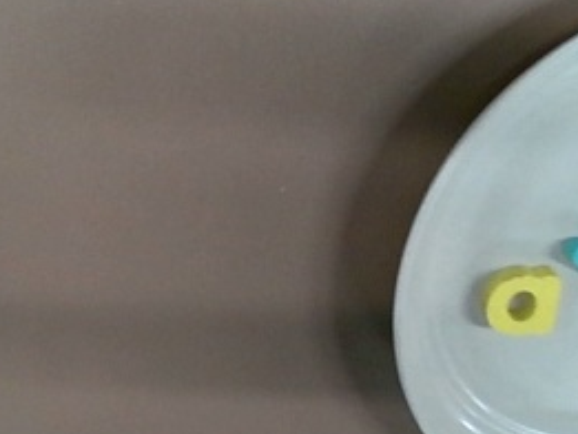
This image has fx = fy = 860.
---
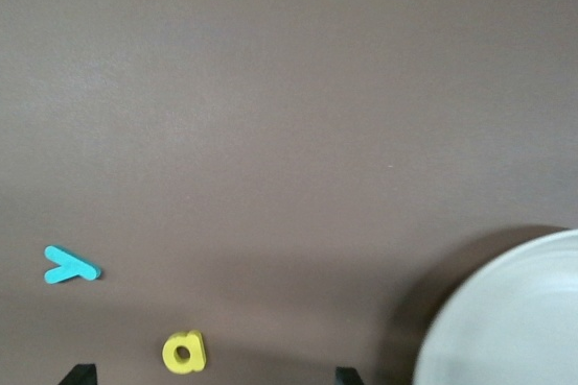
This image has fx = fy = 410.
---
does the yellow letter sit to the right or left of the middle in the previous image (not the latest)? Right
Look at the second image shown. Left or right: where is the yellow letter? Left
